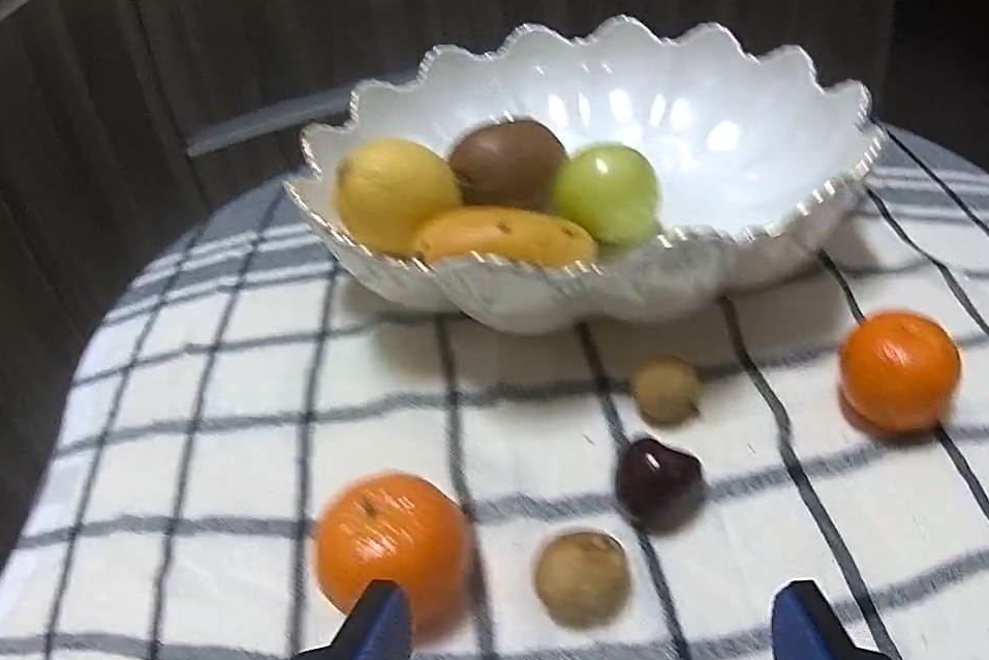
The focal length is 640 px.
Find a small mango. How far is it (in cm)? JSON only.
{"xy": [506, 235], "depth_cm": 23.7}
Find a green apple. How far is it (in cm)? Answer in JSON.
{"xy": [607, 193], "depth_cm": 26.3}
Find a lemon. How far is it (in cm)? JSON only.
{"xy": [393, 193], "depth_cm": 24.7}
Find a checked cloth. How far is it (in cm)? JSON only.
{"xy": [207, 426], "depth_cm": 24.5}
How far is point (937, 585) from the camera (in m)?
0.178
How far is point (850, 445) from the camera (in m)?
0.218
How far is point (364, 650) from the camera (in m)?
0.087
